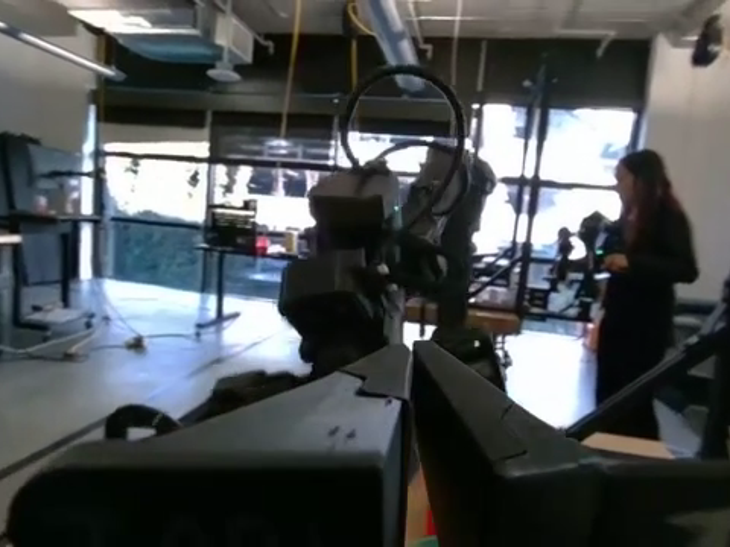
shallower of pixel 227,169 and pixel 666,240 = pixel 666,240
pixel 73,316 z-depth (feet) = 12.5
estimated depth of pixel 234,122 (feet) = 15.7
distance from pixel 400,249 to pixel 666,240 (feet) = 6.2
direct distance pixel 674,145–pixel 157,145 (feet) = 15.2
